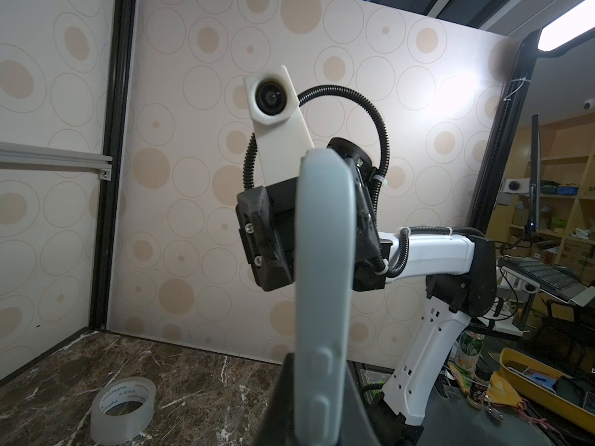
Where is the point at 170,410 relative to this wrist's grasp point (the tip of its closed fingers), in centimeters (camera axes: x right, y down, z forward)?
(-26.0, 30.4, 42.8)

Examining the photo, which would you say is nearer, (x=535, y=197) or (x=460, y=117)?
(x=535, y=197)

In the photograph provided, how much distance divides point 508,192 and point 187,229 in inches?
35.22

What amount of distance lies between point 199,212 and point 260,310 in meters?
0.321

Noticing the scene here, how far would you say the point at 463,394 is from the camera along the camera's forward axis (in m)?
0.698

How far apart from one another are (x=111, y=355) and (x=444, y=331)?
743 millimetres

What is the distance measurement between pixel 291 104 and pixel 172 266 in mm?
703

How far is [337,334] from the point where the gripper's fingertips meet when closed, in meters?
0.053

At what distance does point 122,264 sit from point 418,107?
933mm

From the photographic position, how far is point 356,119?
2.197 feet

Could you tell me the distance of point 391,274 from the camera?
307 mm

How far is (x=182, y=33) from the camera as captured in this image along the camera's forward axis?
2.198 ft

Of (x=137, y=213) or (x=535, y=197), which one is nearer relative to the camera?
(x=535, y=197)

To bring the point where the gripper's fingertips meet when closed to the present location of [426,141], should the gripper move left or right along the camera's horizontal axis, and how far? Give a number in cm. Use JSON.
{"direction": "right", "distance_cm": 35.2}

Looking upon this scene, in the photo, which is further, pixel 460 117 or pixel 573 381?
pixel 573 381

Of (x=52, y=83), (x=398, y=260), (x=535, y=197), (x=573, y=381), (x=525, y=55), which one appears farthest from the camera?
(x=573, y=381)

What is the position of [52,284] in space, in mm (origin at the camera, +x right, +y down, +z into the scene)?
(-580, 136, 628)

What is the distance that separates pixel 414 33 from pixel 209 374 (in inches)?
37.81

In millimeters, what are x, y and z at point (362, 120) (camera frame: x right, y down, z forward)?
(178, -259, 669)

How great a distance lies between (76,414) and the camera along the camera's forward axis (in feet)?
1.595

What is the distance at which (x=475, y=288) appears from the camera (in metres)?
0.385

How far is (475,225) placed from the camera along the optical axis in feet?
2.177

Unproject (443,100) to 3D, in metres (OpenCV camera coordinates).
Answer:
(0.395, -0.309, 0.650)

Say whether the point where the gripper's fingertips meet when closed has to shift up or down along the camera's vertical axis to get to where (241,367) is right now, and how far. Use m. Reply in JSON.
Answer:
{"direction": "down", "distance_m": 0.302}

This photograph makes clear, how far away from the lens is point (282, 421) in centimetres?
6.3

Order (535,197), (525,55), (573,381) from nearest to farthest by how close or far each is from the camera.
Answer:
1. (535,197)
2. (525,55)
3. (573,381)

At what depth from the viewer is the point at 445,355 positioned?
16.19 inches
